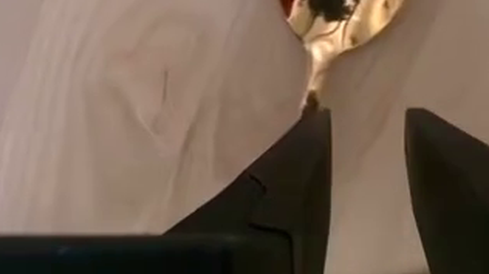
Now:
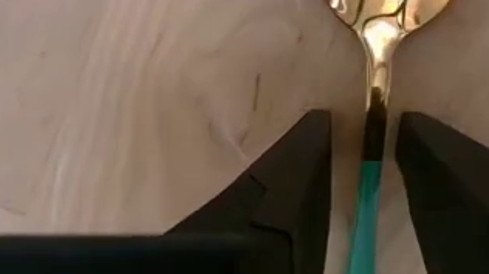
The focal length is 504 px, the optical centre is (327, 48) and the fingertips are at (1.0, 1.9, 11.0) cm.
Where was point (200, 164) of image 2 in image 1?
[120, 142]
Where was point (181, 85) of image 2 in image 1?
[104, 80]
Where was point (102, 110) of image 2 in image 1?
[40, 100]
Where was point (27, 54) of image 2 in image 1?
out of view
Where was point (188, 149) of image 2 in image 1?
[110, 130]
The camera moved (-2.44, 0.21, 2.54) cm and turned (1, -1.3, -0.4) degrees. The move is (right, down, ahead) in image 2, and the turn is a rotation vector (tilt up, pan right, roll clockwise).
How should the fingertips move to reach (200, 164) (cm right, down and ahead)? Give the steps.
In image 1: (120, 142)
Lens distortion: small
Without the rotation = (120, 142) rotated by (-1, 1.3, 0.4) degrees = (132, 149)
Shift in x = 132 - 200 = -68 px
Pixels from centre = 132 - 327 = -195 px
Depth = (focal length * move right - pixels from centre * move ahead) / shift = (504 * (-2.44) - (-195) * 2.54) / (-68) = (-1229.76 - (-495.3)) / (-68) = -734.46 / (-68) = 10.8 cm
Right of the camera = (x - centre x) * depth / focal length = (200 - 327) * 10.8 / 504 = -2.7 cm
Down from the camera = (y - centre y) * depth / focal length = (164 - 48) * 10.8 / 504 = 2.5 cm
Offset = (right, down, depth) - fingertips = (-2.7, 2.5, 10.8) - (1.0, 1.9, 11.0) = (-3.7, 0.6, -0.2) cm
Between the fingers? maybe
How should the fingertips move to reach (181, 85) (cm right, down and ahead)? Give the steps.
In image 1: (104, 80)
Lens distortion: small
Without the rotation = (104, 80) rotated by (-1, 1.3, 0.4) degrees = (117, 87)
Shift in x = 117 - 181 = -64 px
Pixels from centre = 117 - 327 = -210 px
Depth = (focal length * move right - pixels from centre * move ahead) / shift = (504 * (-2.44) - (-210) * 2.54) / (-64) = (-1229.76 - (-533.4)) / (-64) = -696.36 / (-64) = 10.9 cm
Right of the camera = (x - centre x) * depth / focal length = (181 - 327) * 10.9 / 504 = -3.2 cm
Down from the camera = (y - centre y) * depth / focal length = (85 - 48) * 10.9 / 504 = 0.8 cm
Offset = (right, down, depth) - fingertips = (-3.2, 0.8, 10.9) - (1.0, 1.9, 11.0) = (-4.2, -1.1, -0.1) cm
Between the fingers? maybe
